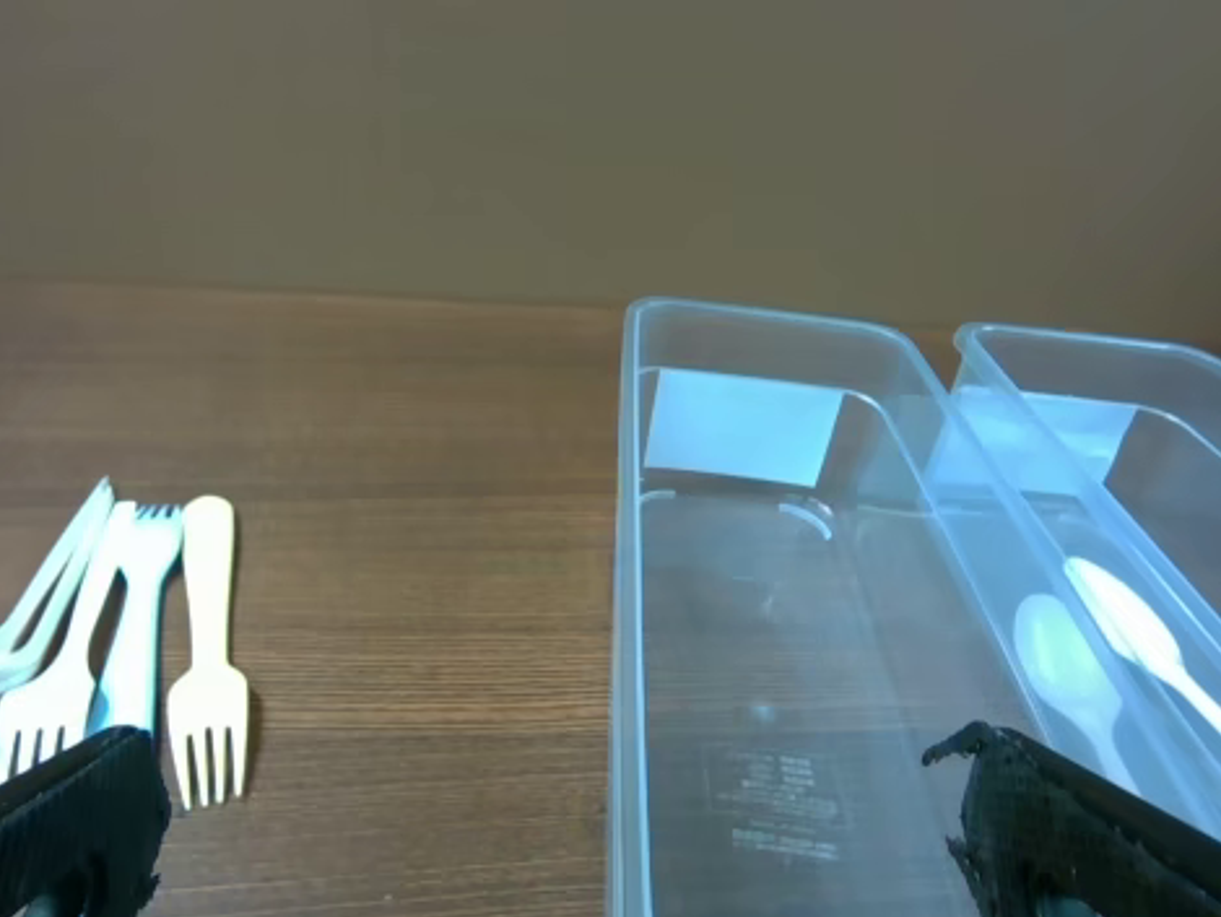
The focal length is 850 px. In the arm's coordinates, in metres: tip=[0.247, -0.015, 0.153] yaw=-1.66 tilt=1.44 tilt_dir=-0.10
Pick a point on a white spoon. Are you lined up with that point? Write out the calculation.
White spoon: pixel (1071, 684)
Where the gripper would land if it went straight down: below the picture
Gap right in the picture ≈ 0.190 m
Gap up in the picture ≈ 0.142 m
Picture right, in the arm's axes = (cos(yaw), sin(yaw)) = (cos(-1.66), sin(-1.66)) = (-0.089, -0.996)
Picture up, in the arm's axes = (-sin(yaw), cos(yaw)) = (0.996, -0.089)
Move = gap right * picture right + gap up * picture up = 0.190 * (-0.089, -0.996) + 0.142 * (0.996, -0.089) = (0.125, -0.202) m
Goal = tip + move = (0.247, -0.015) + (0.125, -0.202) = (0.372, -0.217) m
Distance to move = sqrt(0.125^2 + (-0.202)^2) = 0.238 m
Lined up (within 0.02 m)? 0.238 >= 0.02, so no
